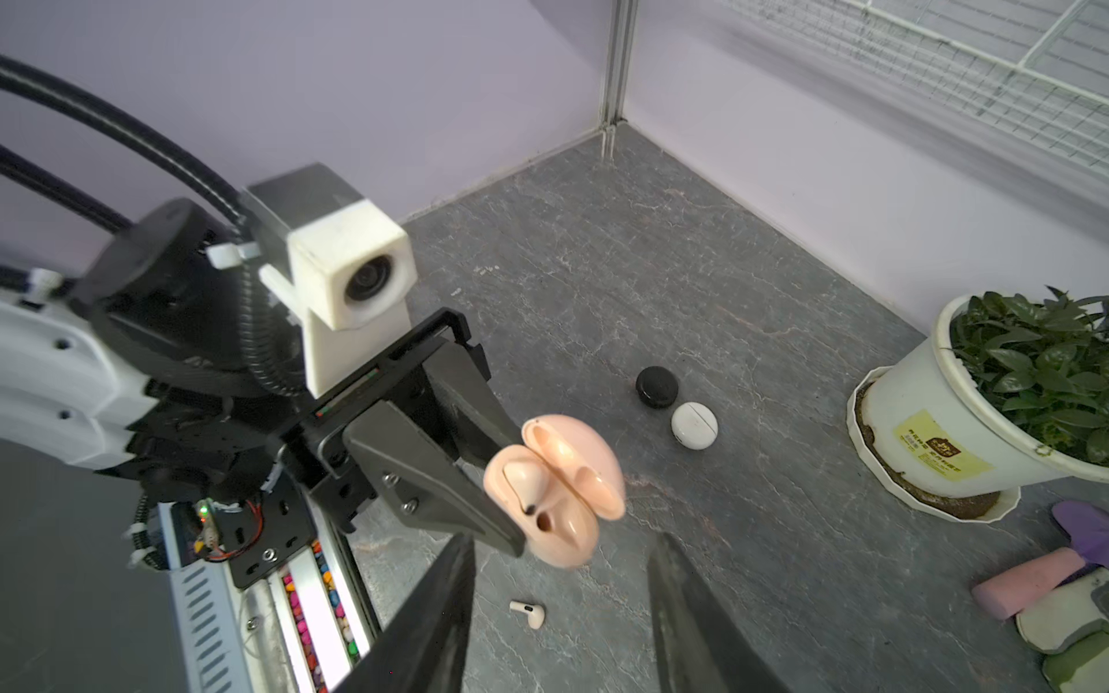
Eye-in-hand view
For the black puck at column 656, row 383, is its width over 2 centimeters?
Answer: Yes
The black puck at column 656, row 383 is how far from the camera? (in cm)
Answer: 46.6
